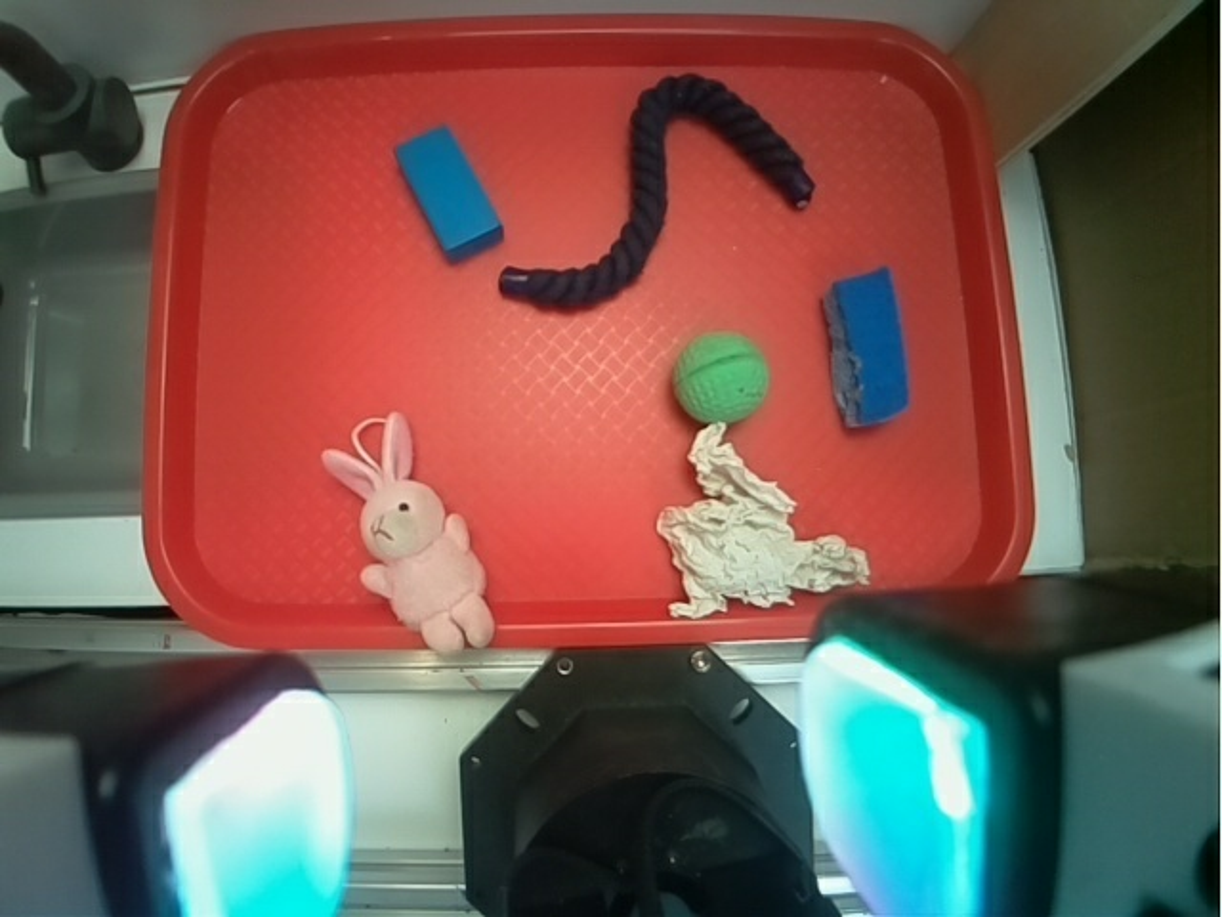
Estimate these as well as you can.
If the photo is trimmed a little at a time from the bottom, which of the blue block at (x=449, y=191) or the pink bunny gets cut off first? The pink bunny
Counting items across the picture from one side, which side, left or right, should you count from for the pink bunny to be counted before the green ball? Left
Which side of the photo is the pink bunny on, left or right? Left
If the green ball were packed so it is in the same image column as the blue block at (x=449, y=191), would that mean pushing it left? Yes
